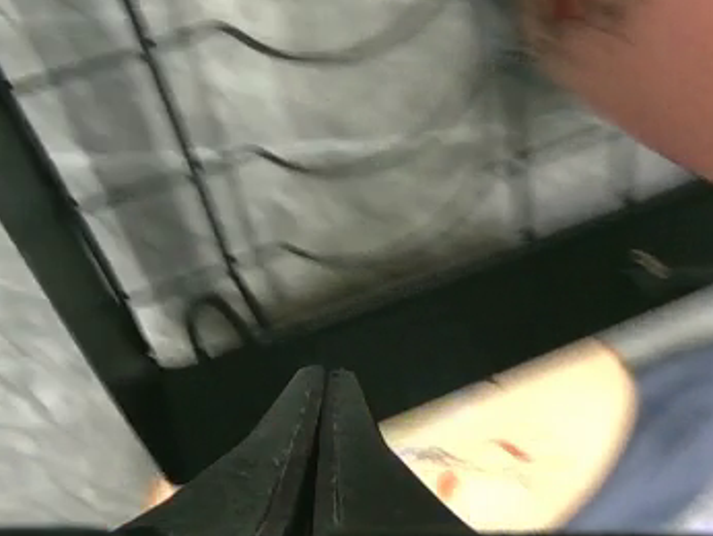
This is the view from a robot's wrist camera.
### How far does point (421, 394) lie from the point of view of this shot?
About 23.4 centimetres from the camera.

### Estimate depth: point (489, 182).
Roughly 27.8 centimetres.

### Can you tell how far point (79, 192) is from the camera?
The depth is 22.8 centimetres.

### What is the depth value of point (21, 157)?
It's 21.1 centimetres away.

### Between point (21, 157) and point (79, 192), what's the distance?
~2.0 centimetres

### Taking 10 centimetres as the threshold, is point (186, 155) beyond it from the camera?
Yes

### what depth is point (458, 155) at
It's 26.5 centimetres away.

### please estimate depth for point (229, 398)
Estimated at 25.4 centimetres.

